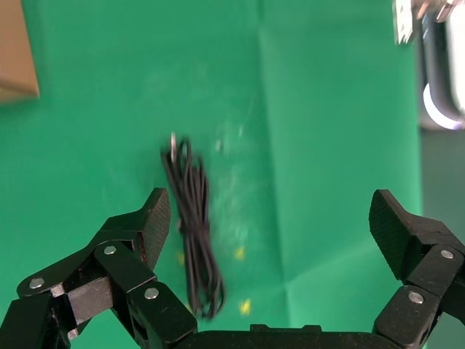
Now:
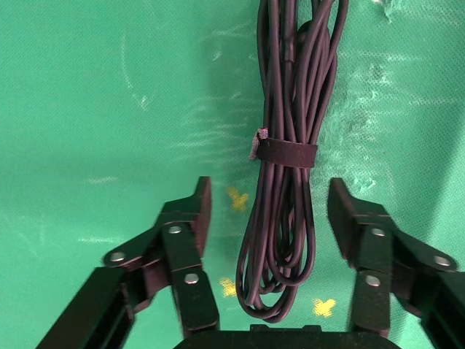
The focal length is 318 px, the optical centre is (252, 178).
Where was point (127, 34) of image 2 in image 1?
[104, 188]
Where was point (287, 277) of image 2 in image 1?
[210, 292]
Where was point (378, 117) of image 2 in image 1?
[237, 198]
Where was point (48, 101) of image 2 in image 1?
[67, 230]
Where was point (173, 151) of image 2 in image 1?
hidden
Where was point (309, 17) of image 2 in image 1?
[188, 163]
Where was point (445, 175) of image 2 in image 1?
[280, 218]
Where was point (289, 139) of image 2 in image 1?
[191, 222]
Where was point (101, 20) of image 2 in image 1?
[89, 185]
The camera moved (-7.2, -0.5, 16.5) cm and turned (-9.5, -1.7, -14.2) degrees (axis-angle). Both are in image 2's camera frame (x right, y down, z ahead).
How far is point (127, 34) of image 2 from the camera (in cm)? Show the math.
In image 1: (104, 188)
Lens distortion: small
Without the rotation = (104, 188) rotated by (9.5, 1.7, 14.2) degrees = (121, 100)
Parallax in y = 100 - 34 = 66 px
Pixels from centre = 100 - 178 = -78 px
Depth = (focal length · move down - pixels from centre · move ahead) / parallax = (318 · (-0.5) - (-78) · 16.5) / 66 = (-159 - (-1287)) / 66 = 1128 / 66 = 17.1 cm
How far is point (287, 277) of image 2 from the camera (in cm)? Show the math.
In image 1: (210, 292)
Lens distortion: small
Without the rotation = (210, 292) rotated by (9.5, 1.7, 14.2) degrees = (202, 224)
Parallax in x = 202 - 287 = -85 px
Pixels from centre = 202 - 252 = -50 px
Depth = (focal length · move right - pixels from centre · move ahead) / parallax = (318 · (-7.2) - (-50) · 16.5) / (-85) = (-2289.6 - (-825)) / (-85) = -1464.6 / (-85) = 17.2 cm
